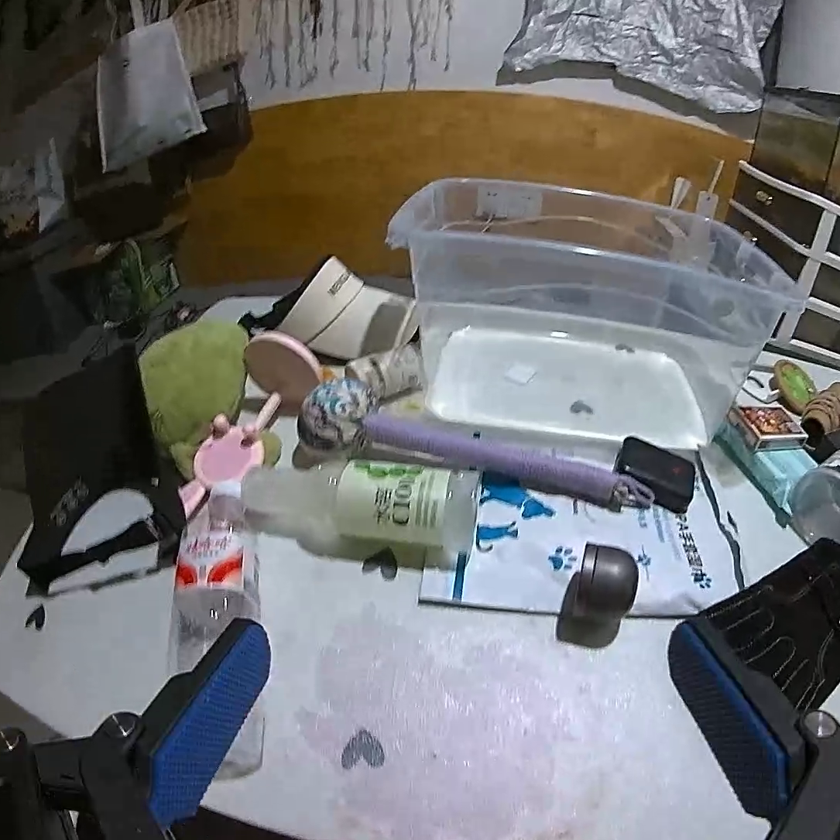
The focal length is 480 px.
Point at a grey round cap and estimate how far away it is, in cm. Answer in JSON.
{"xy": [598, 594], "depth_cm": 30.4}
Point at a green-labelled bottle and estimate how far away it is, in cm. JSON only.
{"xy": [385, 505], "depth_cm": 34.1}
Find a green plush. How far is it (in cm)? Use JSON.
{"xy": [199, 382], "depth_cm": 40.1}
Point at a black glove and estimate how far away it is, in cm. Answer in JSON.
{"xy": [803, 615], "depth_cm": 30.3}
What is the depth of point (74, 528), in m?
0.365
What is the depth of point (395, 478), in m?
0.355
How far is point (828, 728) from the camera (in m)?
0.058
